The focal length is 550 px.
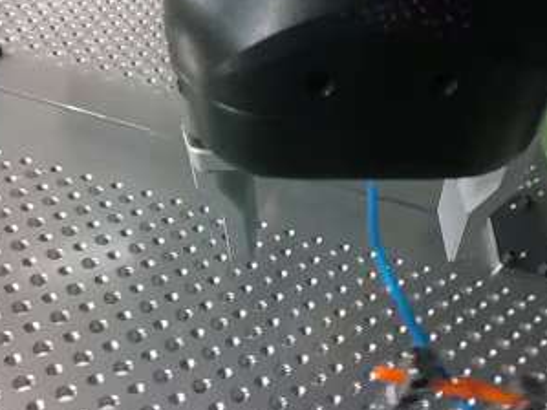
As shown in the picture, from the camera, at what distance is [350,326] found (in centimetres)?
33.3

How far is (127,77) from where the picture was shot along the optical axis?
48.2 cm

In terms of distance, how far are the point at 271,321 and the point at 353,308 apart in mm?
57

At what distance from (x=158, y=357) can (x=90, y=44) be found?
324 millimetres

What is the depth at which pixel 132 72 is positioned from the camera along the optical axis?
49.0 cm

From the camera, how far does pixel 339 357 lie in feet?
1.03

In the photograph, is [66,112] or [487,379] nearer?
[487,379]

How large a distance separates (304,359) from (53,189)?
0.632 feet

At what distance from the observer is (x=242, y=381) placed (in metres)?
0.29

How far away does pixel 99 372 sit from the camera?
28.0cm

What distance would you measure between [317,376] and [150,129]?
234 millimetres

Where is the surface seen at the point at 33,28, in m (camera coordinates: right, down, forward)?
(-0.208, -0.154, 0.507)

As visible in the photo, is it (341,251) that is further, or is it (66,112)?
(66,112)

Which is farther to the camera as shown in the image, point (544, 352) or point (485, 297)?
point (485, 297)

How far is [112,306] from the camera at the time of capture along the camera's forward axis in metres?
0.31

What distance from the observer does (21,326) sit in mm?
289

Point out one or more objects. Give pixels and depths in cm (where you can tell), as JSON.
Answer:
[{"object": "orange-tabbed clip", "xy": [456, 388], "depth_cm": 12.3}, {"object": "blue cable", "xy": [386, 266]}, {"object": "silver table", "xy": [53, 258], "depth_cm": 33.1}]

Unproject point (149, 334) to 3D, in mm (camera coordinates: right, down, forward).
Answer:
(-66, 69, 301)
